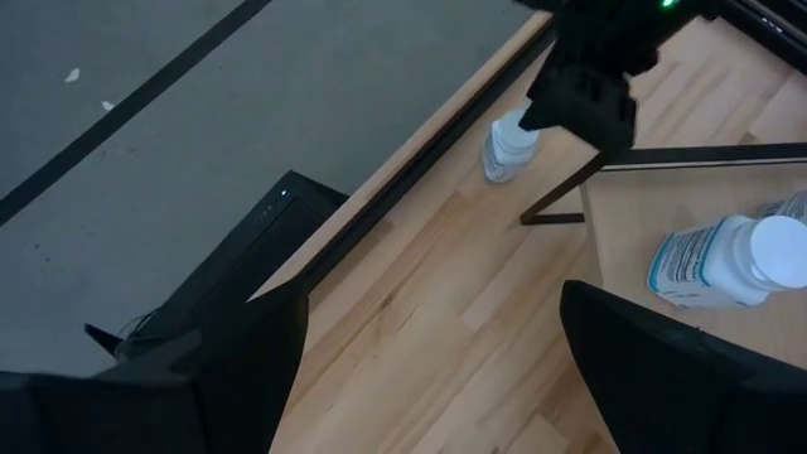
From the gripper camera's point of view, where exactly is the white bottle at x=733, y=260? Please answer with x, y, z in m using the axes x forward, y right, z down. (0.214, 0.174, 0.016)
